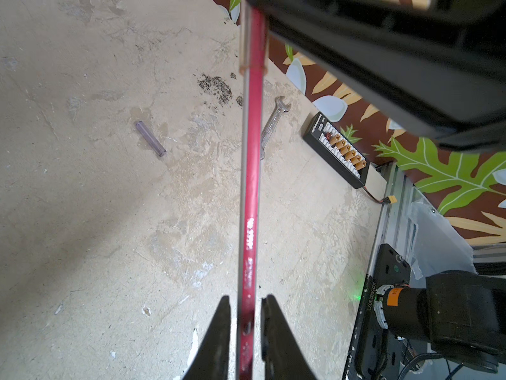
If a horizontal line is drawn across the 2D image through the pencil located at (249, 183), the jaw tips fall below it.
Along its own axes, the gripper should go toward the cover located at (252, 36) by 0.1 inches to the right and 3.8 inches up.
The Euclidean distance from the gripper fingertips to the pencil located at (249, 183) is 2.3 inches.
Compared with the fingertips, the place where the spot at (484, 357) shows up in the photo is lower.
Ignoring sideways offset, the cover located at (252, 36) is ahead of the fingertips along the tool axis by 0.8 inches.
